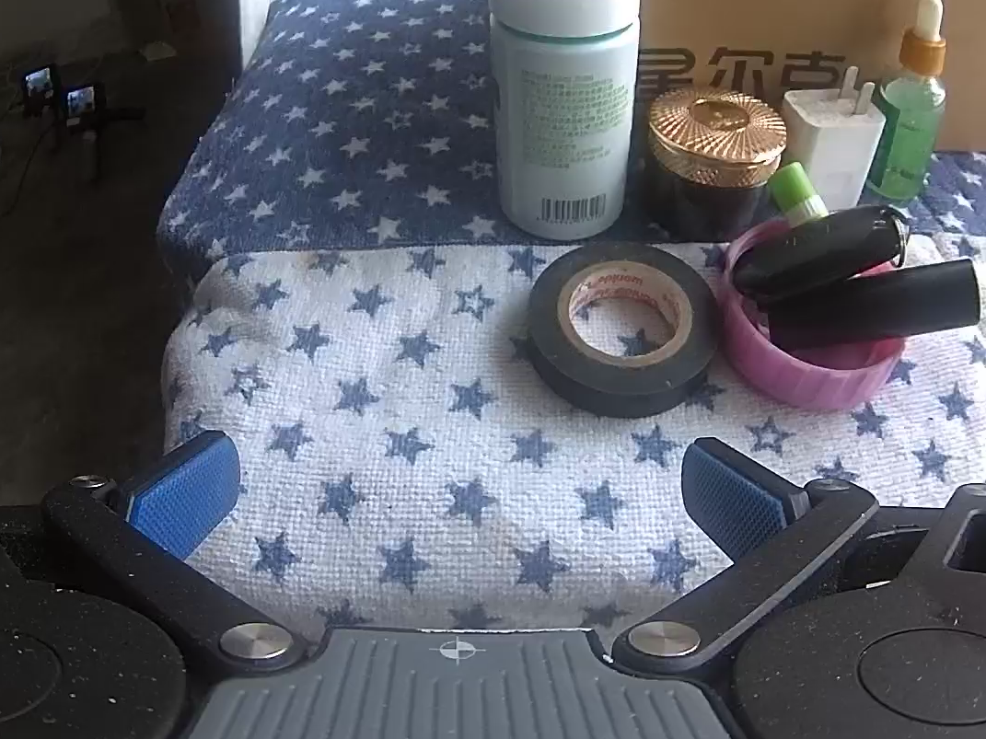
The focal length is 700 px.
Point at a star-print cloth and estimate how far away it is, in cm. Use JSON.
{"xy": [420, 484], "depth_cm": 19.4}
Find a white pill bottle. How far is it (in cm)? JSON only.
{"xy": [562, 2], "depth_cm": 18.9}
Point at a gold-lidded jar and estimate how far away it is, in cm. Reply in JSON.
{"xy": [716, 144], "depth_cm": 23.1}
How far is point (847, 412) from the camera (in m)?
0.196
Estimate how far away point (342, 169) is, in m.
0.299
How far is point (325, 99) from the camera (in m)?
0.342
